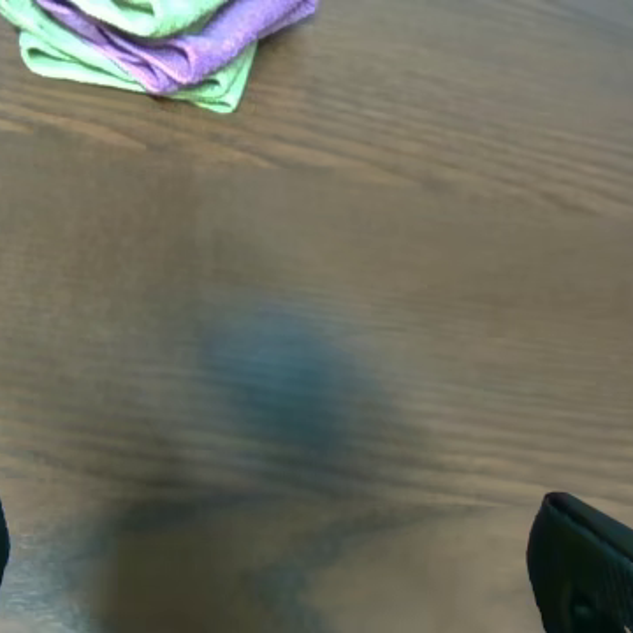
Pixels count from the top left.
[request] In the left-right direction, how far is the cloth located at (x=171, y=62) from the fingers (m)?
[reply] Left: 0.047 m.
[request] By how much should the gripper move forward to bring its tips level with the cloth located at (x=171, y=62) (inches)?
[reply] 9.8 in.
